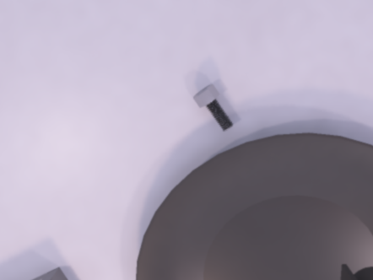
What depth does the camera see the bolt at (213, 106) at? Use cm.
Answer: 29.7 centimeters
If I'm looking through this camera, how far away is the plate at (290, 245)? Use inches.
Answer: 12.9 inches
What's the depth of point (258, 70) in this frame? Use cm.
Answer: 30.1 centimeters
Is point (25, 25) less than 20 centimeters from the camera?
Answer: no
